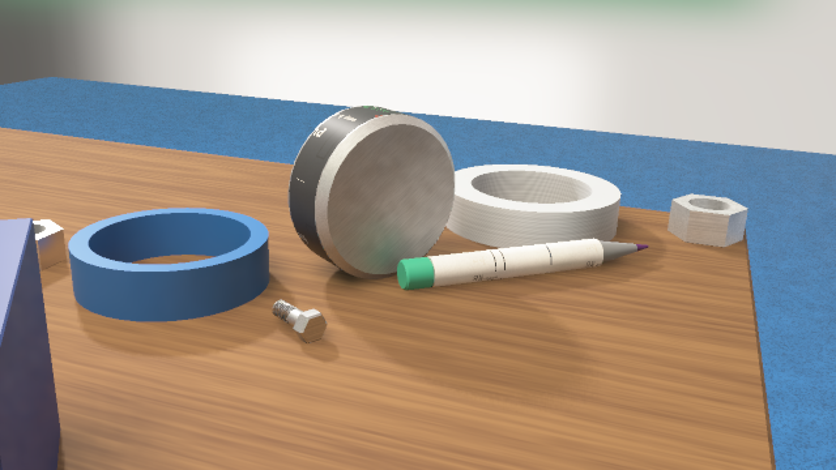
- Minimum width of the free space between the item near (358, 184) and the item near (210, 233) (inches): 0.5 inches
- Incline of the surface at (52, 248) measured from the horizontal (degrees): 90 degrees
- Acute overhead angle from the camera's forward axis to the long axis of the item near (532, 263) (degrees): 68 degrees
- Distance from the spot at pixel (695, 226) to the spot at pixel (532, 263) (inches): 4.9 inches
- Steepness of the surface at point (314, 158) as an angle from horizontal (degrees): 59 degrees
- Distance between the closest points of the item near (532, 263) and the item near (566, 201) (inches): 0.6 inches
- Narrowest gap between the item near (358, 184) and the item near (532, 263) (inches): 0.2 inches
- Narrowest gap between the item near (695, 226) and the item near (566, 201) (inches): 1.3 inches
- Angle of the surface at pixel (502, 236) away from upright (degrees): 0 degrees
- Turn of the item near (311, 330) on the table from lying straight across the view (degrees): 47 degrees
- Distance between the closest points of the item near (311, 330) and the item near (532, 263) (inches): 2.3 inches
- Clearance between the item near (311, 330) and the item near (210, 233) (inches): 1.0 inches
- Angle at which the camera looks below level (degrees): 19 degrees
